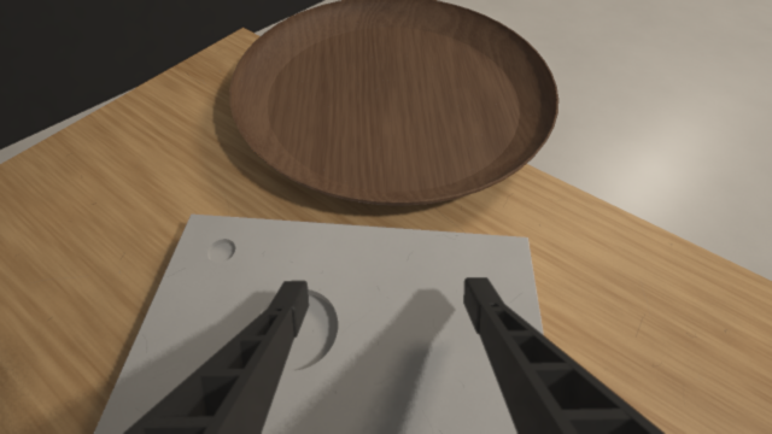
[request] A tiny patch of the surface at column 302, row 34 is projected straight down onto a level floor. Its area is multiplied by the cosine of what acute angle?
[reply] 32°.
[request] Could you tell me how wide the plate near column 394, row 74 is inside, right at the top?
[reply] 19 centimeters.
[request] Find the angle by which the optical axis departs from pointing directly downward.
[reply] 35°.
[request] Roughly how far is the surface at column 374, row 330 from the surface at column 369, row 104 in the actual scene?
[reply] 14 centimeters.
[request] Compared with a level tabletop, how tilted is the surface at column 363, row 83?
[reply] 0°.
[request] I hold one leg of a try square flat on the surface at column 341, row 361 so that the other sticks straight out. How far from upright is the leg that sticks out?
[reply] 0°.
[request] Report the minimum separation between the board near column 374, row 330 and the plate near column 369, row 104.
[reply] 1 centimeter.
